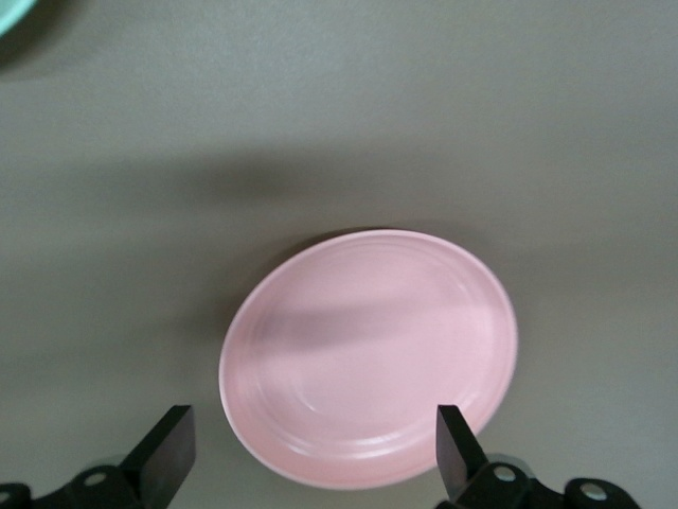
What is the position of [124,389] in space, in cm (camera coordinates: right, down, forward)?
(-14.3, 8.5, 26.7)

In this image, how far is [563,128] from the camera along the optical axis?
0.840 ft

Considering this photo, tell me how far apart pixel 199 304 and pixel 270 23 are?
0.17m

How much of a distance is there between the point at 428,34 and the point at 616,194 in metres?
0.17

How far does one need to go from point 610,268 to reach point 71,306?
1.193 feet

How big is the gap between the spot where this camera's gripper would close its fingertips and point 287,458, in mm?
146

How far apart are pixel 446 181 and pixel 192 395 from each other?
219 mm

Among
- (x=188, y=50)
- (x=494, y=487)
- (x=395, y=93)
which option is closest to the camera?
(x=494, y=487)

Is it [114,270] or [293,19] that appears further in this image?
[114,270]

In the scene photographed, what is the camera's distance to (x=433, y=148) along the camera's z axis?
24.7cm

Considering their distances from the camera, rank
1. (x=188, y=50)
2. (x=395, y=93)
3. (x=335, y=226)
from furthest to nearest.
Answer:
(x=335, y=226) > (x=395, y=93) > (x=188, y=50)

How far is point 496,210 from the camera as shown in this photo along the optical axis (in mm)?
268

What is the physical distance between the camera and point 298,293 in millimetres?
257

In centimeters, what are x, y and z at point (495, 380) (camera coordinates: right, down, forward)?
(10.9, 8.6, 29.0)

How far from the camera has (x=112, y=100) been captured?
8.26 inches

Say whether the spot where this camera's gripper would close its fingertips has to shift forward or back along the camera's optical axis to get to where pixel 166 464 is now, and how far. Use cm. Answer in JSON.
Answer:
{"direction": "back", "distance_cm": 3.7}

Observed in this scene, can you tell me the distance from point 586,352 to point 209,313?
0.945 ft

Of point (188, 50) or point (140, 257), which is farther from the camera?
point (140, 257)

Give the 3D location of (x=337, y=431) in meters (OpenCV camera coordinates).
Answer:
(-0.004, 0.126, 0.301)

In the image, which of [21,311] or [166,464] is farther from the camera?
[21,311]

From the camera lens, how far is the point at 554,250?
0.939 feet

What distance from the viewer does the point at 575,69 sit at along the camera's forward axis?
24.5 centimetres

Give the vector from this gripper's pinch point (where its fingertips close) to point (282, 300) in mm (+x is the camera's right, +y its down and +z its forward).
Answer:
(-27, -36, 91)

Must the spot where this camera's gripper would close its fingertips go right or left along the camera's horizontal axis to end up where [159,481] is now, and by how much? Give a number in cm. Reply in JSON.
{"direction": "left", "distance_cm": 4.5}

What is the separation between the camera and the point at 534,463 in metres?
0.36

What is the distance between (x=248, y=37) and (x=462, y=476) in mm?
216

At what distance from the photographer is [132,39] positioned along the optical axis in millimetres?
203
